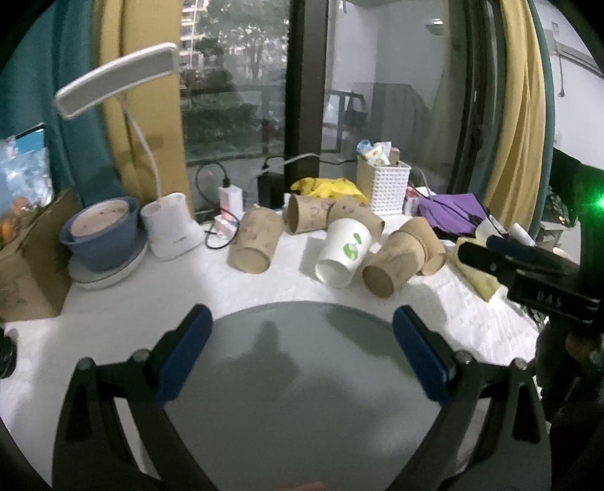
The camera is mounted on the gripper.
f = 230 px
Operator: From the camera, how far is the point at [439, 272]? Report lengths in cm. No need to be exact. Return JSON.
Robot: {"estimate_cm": 34}
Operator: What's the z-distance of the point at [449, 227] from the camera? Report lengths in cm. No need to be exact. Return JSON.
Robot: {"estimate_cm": 42}
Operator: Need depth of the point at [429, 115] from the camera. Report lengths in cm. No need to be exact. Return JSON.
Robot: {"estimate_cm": 71}
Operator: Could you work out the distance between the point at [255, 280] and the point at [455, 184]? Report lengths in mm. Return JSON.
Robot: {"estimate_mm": 1050}
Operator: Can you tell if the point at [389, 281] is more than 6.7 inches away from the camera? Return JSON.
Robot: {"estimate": true}
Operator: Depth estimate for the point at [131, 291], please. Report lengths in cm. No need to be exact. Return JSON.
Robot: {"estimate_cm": 28}
